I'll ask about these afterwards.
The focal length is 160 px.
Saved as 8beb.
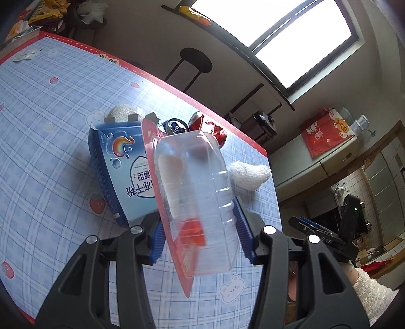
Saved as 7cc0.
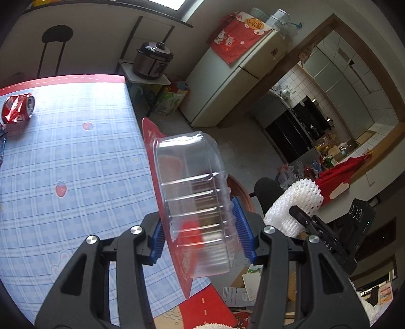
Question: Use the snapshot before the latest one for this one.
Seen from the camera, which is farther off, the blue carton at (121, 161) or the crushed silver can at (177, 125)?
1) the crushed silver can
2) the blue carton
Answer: 1

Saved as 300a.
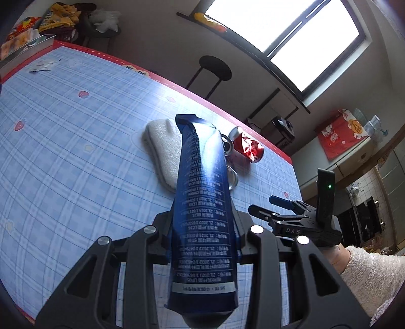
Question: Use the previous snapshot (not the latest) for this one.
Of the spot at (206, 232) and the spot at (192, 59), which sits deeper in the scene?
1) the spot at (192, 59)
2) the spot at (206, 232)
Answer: 1

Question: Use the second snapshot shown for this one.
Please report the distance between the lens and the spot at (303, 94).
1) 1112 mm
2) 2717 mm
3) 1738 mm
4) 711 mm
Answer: 2

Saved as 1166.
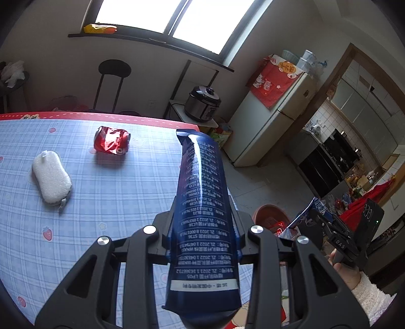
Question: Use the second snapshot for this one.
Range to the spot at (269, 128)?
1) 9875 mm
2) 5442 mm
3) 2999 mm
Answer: 3

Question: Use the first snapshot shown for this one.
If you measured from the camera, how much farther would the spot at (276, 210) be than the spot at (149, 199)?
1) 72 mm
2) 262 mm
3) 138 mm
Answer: 2

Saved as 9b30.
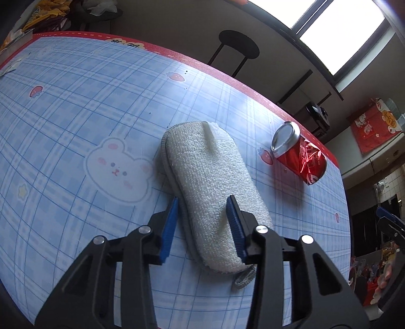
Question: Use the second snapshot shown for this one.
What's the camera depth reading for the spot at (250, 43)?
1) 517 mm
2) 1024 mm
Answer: 2

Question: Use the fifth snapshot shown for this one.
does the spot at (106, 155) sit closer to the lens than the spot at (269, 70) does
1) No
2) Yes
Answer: 2

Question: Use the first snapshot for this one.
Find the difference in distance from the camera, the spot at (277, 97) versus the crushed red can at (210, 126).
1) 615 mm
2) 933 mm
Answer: 2

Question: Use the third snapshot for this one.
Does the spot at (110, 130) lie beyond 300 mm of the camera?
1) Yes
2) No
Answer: 2

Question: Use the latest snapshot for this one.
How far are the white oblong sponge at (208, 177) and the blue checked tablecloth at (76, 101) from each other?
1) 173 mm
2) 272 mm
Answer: 1

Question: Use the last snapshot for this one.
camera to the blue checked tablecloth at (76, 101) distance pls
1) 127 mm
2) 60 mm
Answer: 1

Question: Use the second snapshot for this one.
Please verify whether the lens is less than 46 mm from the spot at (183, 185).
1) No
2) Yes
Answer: 1

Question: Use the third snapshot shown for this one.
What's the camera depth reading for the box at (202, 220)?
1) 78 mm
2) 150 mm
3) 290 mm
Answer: 1

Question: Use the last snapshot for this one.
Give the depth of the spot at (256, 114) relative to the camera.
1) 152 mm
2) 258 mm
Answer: 2

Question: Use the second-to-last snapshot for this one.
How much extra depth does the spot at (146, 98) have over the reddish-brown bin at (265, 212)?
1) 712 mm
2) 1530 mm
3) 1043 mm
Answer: 1

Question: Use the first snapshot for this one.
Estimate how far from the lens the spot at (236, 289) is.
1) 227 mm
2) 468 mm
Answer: 1

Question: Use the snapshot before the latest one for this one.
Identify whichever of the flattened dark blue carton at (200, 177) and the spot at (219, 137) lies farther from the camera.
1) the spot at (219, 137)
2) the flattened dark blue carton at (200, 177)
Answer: 1

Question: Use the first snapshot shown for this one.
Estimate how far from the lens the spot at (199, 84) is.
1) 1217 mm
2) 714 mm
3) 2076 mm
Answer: 1

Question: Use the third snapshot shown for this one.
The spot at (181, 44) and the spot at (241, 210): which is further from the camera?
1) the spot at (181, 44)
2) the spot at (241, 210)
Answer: 1

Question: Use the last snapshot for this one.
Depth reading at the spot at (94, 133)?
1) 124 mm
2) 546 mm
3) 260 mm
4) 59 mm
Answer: 1

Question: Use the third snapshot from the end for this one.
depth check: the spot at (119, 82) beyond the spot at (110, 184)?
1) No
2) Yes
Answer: 2

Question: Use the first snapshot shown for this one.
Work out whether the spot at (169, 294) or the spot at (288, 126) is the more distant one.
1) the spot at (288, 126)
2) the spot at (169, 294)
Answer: 1

